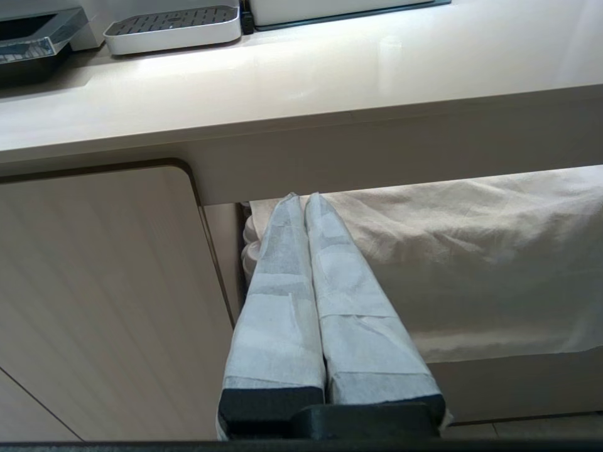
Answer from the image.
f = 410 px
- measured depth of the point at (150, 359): 26 inches
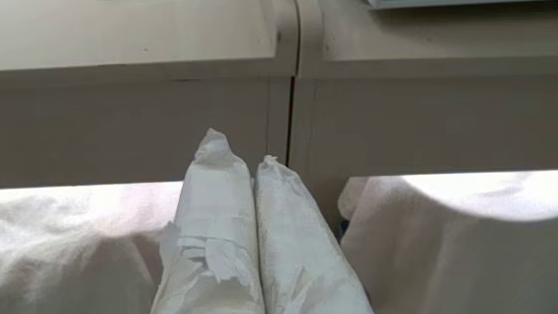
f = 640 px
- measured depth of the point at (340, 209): 32 inches
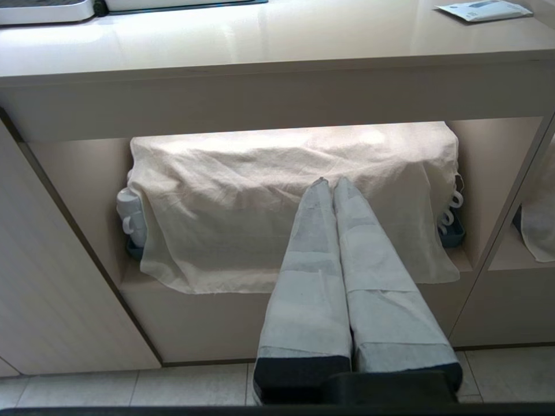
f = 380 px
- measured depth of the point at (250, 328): 38 inches
